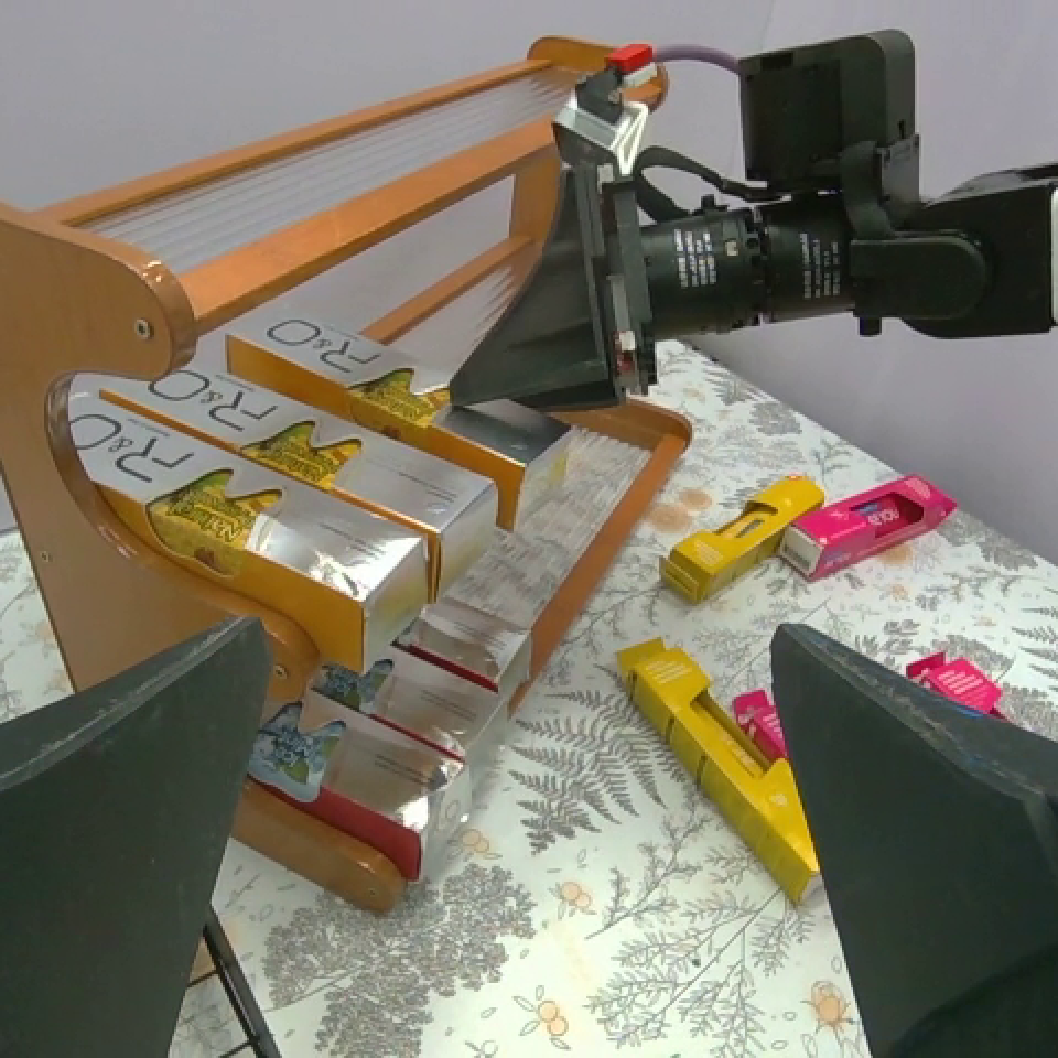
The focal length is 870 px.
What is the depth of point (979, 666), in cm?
61.0
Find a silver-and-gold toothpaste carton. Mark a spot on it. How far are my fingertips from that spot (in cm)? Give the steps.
Where the fingertips would meet: at (516, 642), depth ≈ 14.9 cm
Silver-and-gold toothpaste carton: at (344, 571), depth ≈ 32.1 cm
Forward = object depth − fingertip depth = 32.1 − 14.9 = 17.2 cm
Right of the fingertips ≈ -6.5 cm
Down from the fingertips ≈ -0.5 cm
Total distance = √(forward² + right² + down²) = √(17.2² + (-6.5)² + (-0.5)²) = 18.4 cm
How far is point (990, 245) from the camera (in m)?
0.332
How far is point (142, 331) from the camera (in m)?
0.270
